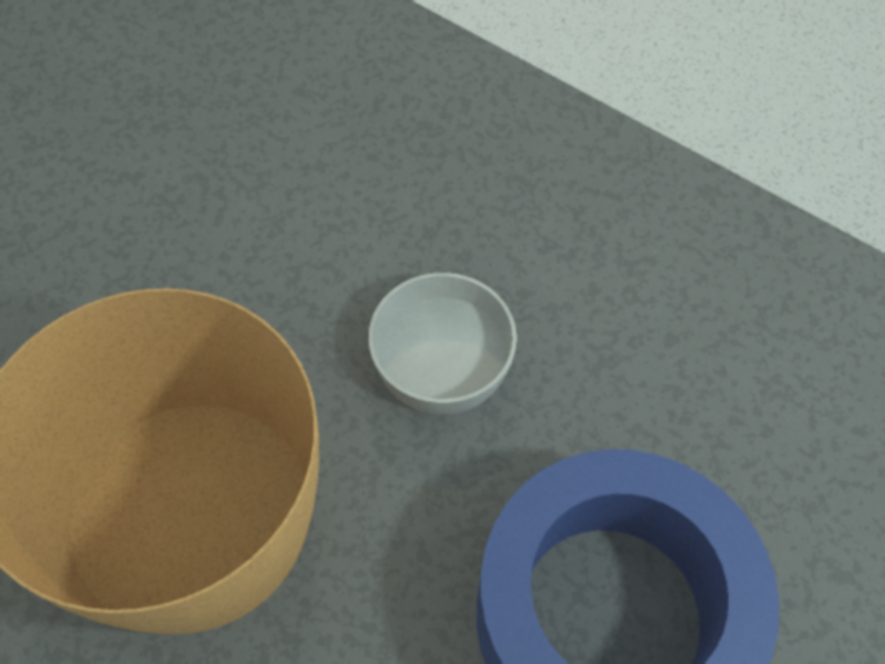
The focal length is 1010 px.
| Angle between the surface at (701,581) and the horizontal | 90° |
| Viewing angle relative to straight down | 29° |
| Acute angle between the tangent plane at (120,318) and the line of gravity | 5° |
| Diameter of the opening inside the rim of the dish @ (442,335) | 6.6 cm |
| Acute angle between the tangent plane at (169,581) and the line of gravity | 90° |
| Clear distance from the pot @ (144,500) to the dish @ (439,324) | 4.6 cm |
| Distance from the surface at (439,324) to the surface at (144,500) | 15.9 cm |
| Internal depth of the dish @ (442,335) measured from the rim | 1.7 cm |
